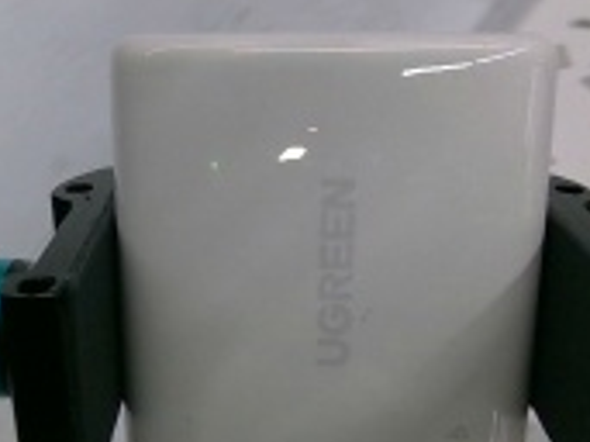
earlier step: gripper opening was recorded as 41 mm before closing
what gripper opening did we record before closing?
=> it was recorded as 41 mm.
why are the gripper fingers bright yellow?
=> they're not yellow, they're black.
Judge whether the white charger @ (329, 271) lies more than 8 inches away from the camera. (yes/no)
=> No.
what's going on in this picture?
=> a glossy white block-shaped device with ugreen printed on it is sitting between two black gripper fingers.
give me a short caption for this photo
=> a shiny white ugreen device held between black gripper jaws.
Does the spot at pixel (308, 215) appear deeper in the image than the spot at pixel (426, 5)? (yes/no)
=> No.
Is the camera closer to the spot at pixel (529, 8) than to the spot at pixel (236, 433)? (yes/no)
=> No.
